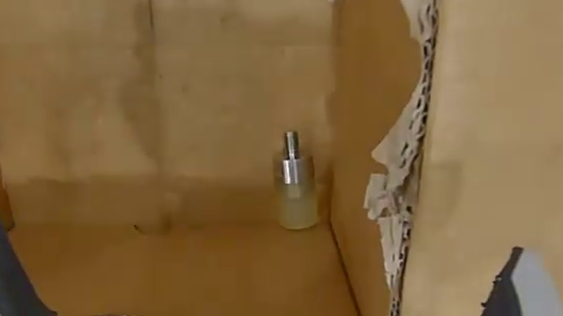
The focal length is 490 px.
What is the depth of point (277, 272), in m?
0.264
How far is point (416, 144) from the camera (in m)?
0.155
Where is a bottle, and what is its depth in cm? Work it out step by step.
Location: (296, 182)
Opposite edges: (292, 130), (299, 229)
Size in pixels = sqrt((299 - 292)^2 + (229 - 130)^2) = 99 px
Real size: about 6.0 cm
Depth = focal length * real size / size in pixels = 490 * 6.0 / 99 = 29.7 cm
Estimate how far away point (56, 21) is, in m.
0.276
